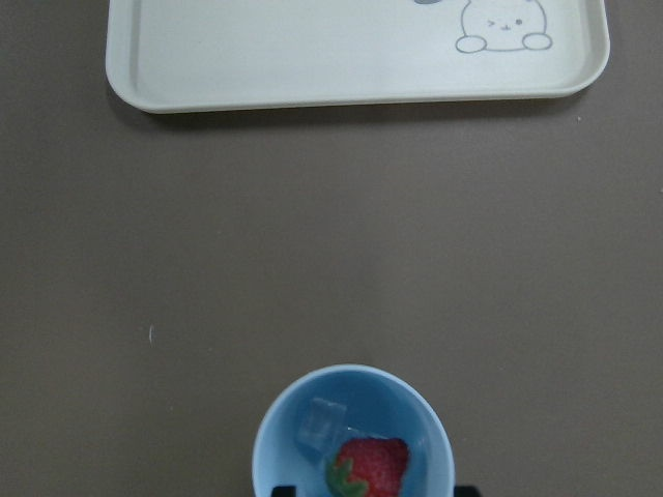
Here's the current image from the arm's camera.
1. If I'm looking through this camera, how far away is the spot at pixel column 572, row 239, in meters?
0.279m
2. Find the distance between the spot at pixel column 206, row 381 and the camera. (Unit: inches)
10.7in
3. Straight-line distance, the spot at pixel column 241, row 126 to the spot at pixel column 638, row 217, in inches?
9.6in
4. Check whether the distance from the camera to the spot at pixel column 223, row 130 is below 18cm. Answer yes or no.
no
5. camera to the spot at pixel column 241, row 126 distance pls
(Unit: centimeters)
30.0cm
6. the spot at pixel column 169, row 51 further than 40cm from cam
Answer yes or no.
no
